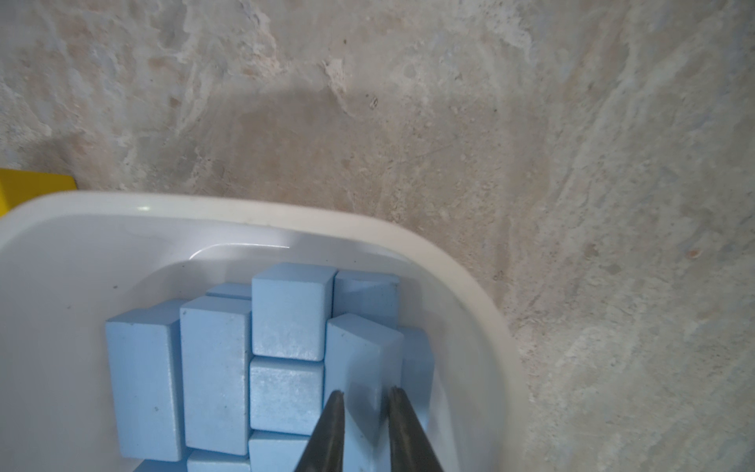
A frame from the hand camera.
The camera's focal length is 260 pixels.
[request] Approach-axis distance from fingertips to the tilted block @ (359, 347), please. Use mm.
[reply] about 9 millimeters
